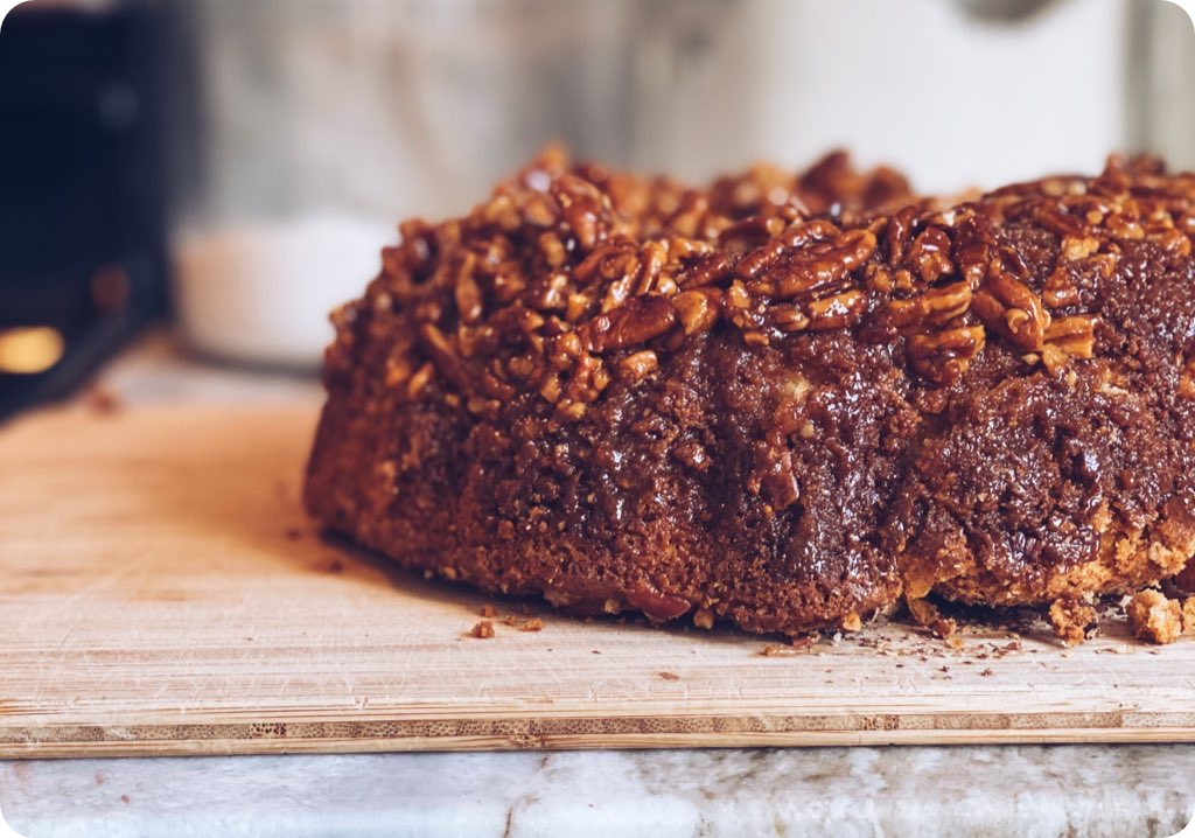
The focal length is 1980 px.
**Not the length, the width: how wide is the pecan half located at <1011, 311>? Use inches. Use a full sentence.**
The pecan half located at <1011, 311> measures 0.5 inches across.

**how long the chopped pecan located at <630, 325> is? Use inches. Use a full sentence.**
Along its longest axis, the chopped pecan located at <630, 325> measures 1.0 inches.

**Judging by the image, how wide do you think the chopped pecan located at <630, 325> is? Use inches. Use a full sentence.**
The width across the chopped pecan located at <630, 325> works out to 0.4 inches.

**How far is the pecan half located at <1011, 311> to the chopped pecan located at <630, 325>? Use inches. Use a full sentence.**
The segment joining the pecan half located at <1011, 311> and the chopped pecan located at <630, 325> has a length of 3.8 inches.

